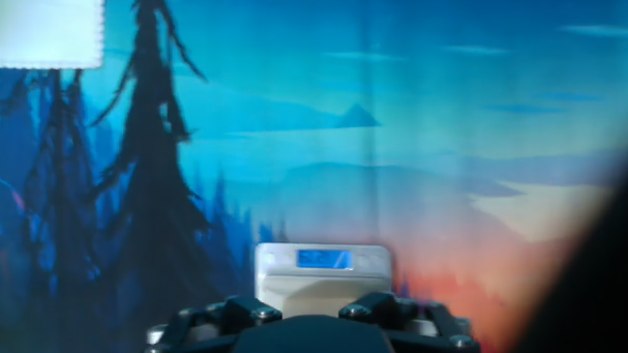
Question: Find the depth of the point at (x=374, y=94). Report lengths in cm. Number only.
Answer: 37.7

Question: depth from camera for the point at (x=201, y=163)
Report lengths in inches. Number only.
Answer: 15.2

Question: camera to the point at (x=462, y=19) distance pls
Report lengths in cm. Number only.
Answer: 37.3

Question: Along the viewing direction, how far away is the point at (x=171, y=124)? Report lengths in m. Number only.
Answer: 0.385

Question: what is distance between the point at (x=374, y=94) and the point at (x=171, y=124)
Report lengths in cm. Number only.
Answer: 16.8

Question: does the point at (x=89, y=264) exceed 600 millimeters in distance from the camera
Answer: no

